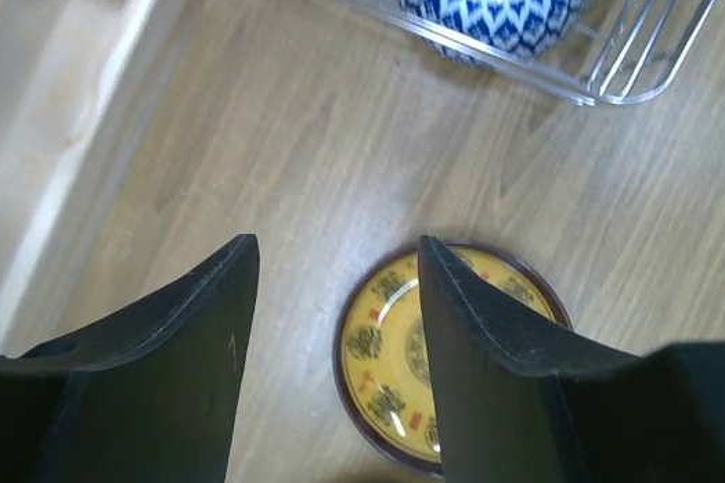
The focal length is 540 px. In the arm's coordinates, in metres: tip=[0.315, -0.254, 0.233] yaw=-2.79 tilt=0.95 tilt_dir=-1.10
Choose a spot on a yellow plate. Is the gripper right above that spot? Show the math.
Yellow plate: at (382, 379)
Going straight down, the gripper lands at: (404, 227)
Error right in the picture ≈ -0.015 m
Error up in the picture ≈ -0.100 m
Picture right, in the arm's axes = (cos(yaw), sin(yaw)) = (cos(-2.79), sin(-2.79)) = (-0.939, -0.344)
Picture up, in the arm's axes = (-sin(yaw), cos(yaw)) = (0.344, -0.939)
Move = error right * picture right + error up * picture up = -0.015 * (-0.939, -0.344) + (-0.100) * (0.344, -0.939) = (-0.020, 0.099) m
New position = tip + move = (0.315, -0.254) + (-0.020, 0.099) = (0.295, -0.155) m
Distance to move = sqrt((-0.020)^2 + 0.099^2) = 0.101 m
Lined up (within 0.02 m)? 0.101 >= 0.02, so no
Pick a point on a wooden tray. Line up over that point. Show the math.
Wooden tray: at (50, 38)
Going straight down, the gripper lands at: (404, 227)
Error right in the picture ≈ -0.258 m
Error up in the picture ≈ 0.141 m
Picture right, in the arm's axes = (cos(yaw), sin(yaw)) = (cos(-2.79), sin(-2.79)) = (-0.939, -0.344)
Picture up, in the arm's axes = (-sin(yaw), cos(yaw)) = (0.344, -0.939)
Move = error right * picture right + error up * picture up = -0.258 * (-0.939, -0.344) + 0.141 * (0.344, -0.939) = (0.291, -0.044) m
New position = tip + move = (0.315, -0.254) + (0.291, -0.044) = (0.606, -0.298) m
Distance to move = sqrt(0.291^2 + (-0.044)^2) = 0.294 m
Lined up before moving (within 0.02 m)? 0.294 >= 0.02, so no
